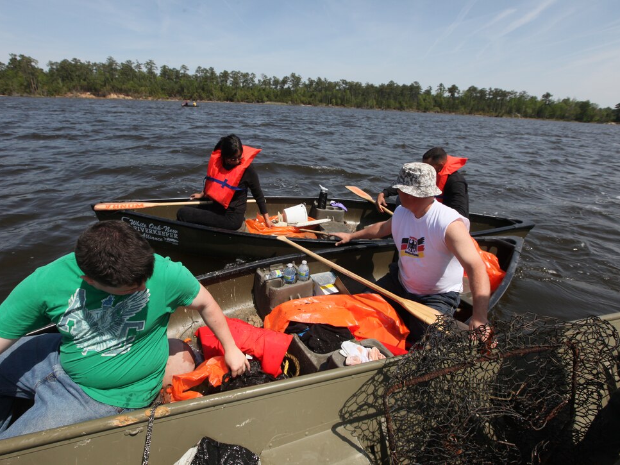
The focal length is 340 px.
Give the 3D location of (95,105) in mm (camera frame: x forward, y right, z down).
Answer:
(42007, -27813, -16403)

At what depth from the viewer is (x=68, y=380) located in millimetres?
1771

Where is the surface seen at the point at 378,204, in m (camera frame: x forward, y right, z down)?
(6.27, 1.26, -0.51)

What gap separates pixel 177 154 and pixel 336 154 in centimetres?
782

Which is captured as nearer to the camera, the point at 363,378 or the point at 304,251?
the point at 363,378

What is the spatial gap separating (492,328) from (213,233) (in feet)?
12.6

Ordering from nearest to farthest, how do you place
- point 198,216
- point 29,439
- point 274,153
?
point 29,439 < point 198,216 < point 274,153

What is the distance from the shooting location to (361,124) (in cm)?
3603

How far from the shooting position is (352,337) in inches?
114

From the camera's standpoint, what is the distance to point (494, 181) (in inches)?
551

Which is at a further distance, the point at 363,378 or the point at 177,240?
the point at 177,240

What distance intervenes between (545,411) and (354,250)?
8.77ft

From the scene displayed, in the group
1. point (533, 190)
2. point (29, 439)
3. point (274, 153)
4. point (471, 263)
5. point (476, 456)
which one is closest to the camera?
point (29, 439)

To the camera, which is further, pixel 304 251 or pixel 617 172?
pixel 617 172

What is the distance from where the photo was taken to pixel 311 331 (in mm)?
2844

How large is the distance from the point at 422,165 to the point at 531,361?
155cm

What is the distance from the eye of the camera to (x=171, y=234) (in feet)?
16.6

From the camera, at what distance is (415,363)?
6.51ft

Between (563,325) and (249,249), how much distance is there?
3895mm

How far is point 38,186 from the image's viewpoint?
920 cm

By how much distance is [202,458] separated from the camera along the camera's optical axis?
1707 mm

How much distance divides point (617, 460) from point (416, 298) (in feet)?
5.31

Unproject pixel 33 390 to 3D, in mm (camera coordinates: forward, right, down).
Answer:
(1817, -1561, 894)
